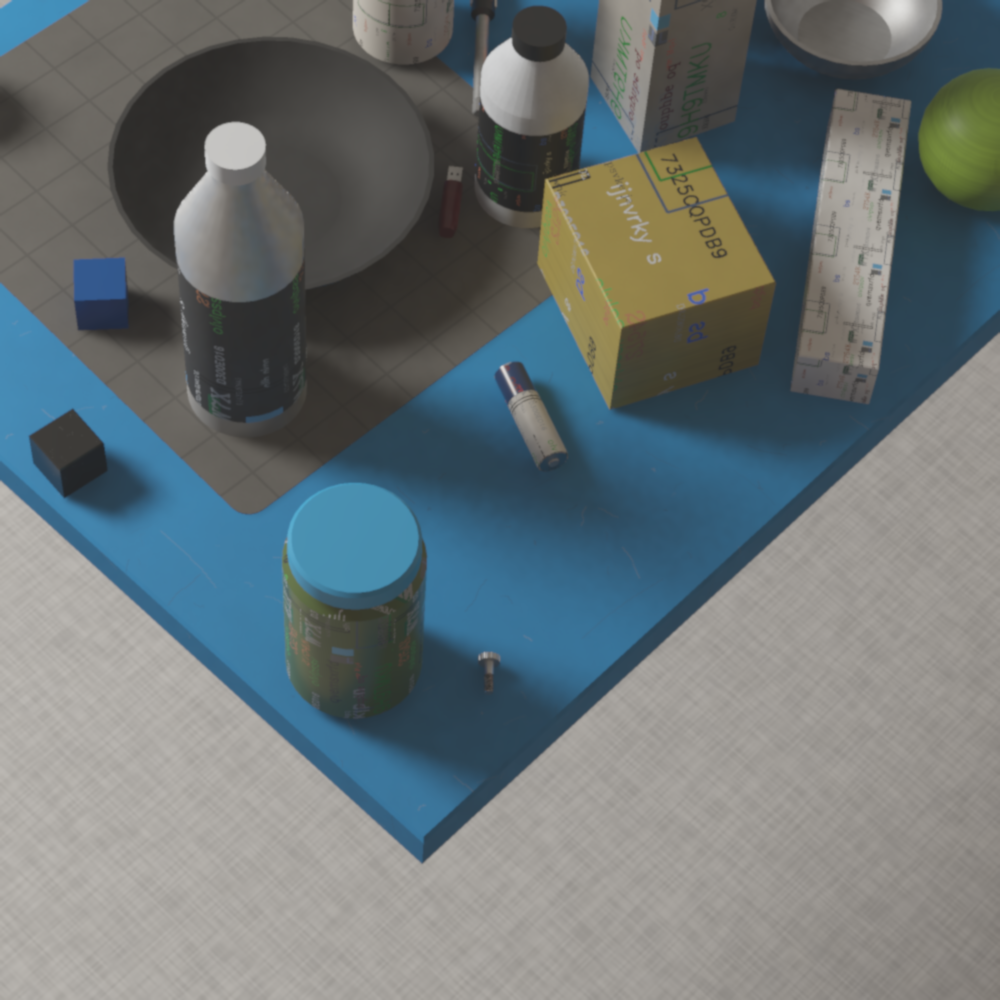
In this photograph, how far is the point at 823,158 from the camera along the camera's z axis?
171.6 cm

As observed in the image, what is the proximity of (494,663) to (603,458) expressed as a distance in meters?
0.15

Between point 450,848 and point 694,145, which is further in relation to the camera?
point 450,848

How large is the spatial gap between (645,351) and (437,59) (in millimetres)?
279

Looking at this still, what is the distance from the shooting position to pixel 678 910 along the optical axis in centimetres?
246.2

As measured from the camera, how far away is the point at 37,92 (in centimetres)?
172.0

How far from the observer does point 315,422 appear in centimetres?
160.3

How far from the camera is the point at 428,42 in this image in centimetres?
172.7

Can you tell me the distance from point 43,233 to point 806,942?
1.09m

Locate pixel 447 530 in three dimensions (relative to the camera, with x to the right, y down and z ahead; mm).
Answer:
(-29, 17, 1571)

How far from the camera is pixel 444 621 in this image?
5.053 feet

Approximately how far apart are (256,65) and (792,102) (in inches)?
12.83

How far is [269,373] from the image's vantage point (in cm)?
154.9

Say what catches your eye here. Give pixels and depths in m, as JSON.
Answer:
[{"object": "block", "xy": [68, 453], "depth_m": 1.551}, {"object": "bowl", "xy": [310, 134], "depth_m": 1.706}]

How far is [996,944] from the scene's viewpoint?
8.068 feet

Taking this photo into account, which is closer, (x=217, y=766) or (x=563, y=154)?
(x=563, y=154)

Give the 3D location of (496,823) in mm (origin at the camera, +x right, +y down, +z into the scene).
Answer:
(-3, 282, 2498)

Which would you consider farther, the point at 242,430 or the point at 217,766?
the point at 217,766
